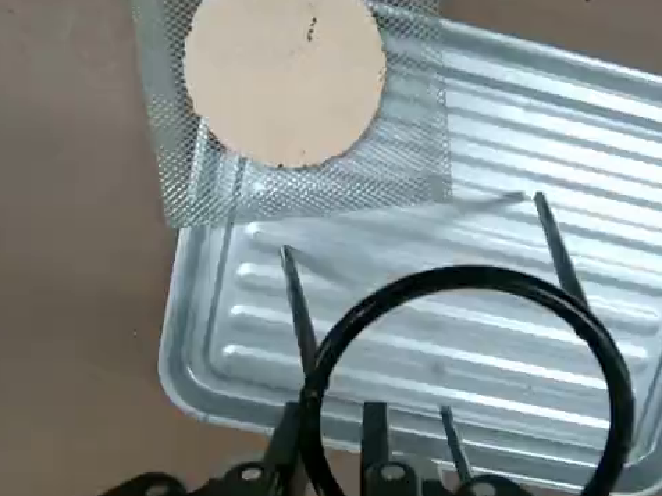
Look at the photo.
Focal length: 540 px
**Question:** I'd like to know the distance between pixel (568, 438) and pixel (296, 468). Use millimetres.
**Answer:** About 193 mm apart.

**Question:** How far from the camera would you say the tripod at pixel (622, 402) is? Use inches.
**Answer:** Estimated at 5.2 in.

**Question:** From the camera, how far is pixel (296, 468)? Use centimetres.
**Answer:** Pixel (296, 468) sits about 12.6 cm away.

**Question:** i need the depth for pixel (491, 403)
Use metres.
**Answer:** Somewhere near 0.261 m.

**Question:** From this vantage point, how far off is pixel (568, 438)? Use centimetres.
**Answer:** It's roughly 26.3 cm from the lens.

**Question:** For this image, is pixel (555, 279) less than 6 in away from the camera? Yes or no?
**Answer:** No.

